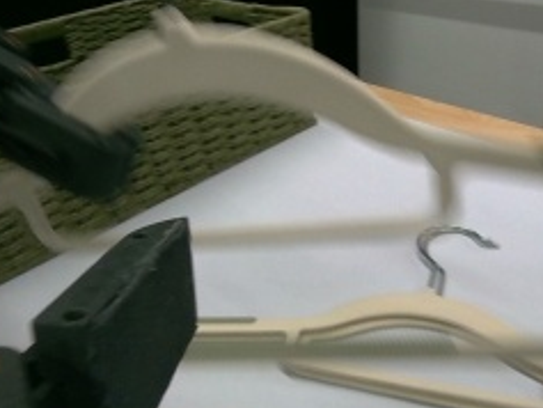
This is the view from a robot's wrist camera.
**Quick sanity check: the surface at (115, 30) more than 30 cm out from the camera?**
yes

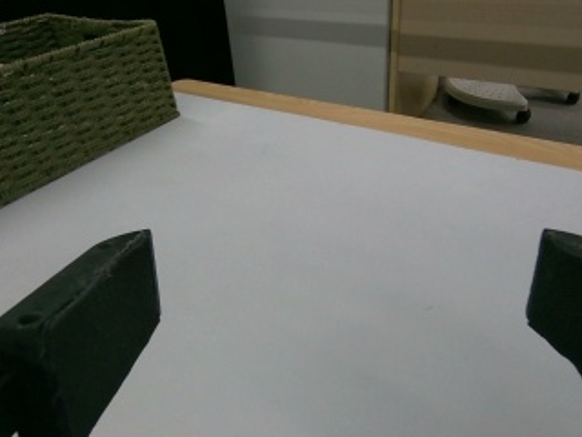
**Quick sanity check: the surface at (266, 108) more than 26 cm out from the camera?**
yes

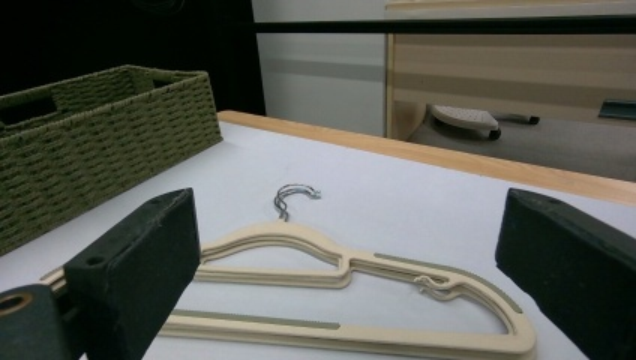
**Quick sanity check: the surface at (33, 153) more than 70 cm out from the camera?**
no

